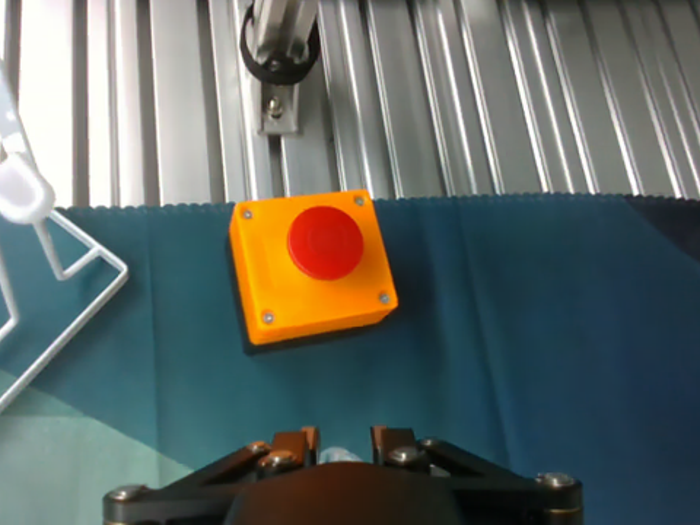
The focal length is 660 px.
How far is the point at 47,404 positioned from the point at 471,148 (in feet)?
1.048

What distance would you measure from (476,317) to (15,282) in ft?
0.908

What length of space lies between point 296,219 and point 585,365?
0.237 metres

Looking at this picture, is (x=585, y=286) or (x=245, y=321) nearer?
(x=245, y=321)

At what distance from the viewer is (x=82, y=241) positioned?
1.242 feet

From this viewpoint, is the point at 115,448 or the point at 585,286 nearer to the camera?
the point at 115,448

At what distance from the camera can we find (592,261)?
472 millimetres

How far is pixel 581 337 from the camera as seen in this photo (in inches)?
17.76

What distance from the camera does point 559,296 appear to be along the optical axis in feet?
1.496

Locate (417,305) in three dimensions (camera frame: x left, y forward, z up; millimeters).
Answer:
(-44, 426, -28)

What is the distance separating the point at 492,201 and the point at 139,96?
0.247 m

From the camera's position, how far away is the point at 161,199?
1.320 ft

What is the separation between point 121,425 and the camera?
1.175 ft

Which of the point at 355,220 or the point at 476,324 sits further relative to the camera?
the point at 476,324

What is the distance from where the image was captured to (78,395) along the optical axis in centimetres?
35.7

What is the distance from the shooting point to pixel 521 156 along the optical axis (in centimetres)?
48.5

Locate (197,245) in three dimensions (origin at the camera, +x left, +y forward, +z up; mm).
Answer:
(92, 398, 10)

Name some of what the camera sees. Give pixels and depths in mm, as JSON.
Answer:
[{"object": "box", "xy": [312, 269], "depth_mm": 325}, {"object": "rack", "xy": [16, 193], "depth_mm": 225}]
